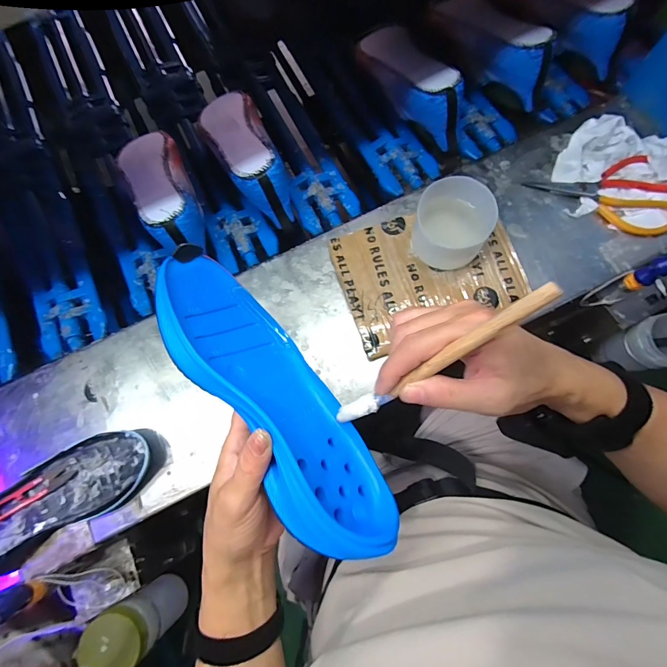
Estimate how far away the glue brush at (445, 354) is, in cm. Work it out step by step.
Edge pixels: (339, 421), (560, 286)
True size across the view ~ 17.4 cm
Size in the image = sqrt((560 - 339)**2 + (421 - 286)**2) = 259 px
Focal length ~ 360 px
Depth = focal length * true size / size in the image = 360 * 17.4 / 259 = 24.2 cm
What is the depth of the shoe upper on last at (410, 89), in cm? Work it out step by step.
Edge pixels: (358, 43), (456, 125)
True size across the view ~ 19.3 cm
Size in the image = sqrt((456 - 358)**2 + (125 - 43)**2) = 128 px
Depth = focal length * true size / size in the image = 360 * 19.3 / 128 = 54.3 cm
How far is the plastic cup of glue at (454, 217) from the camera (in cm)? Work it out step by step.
Edge pixels: (454, 175), (454, 270)
True size across the view ~ 11.7 cm
Size in the image = 270 - 175 = 95 px
Depth = focal length * true size / size in the image = 360 * 11.7 / 95 = 44.3 cm
